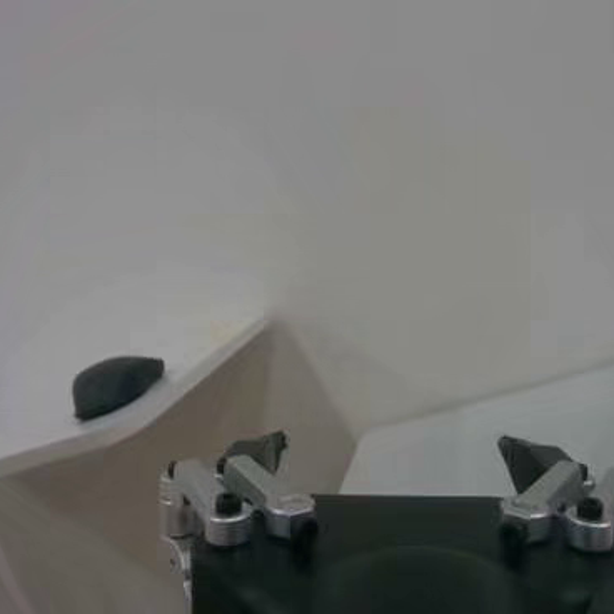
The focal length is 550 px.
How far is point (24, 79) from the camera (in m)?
0.700
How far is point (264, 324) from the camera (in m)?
0.715
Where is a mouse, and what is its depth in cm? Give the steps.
Position in the image: (115, 381)
Endpoints: (74, 402), (161, 359)
Size in the image = √((161 - 74)² + (402 - 359)²) = 97 px
Real size ≈ 9.0 cm
Depth = focal length · real size / size in the image = 550 · 9.0 / 97 = 51.0 cm
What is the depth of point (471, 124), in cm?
63.8
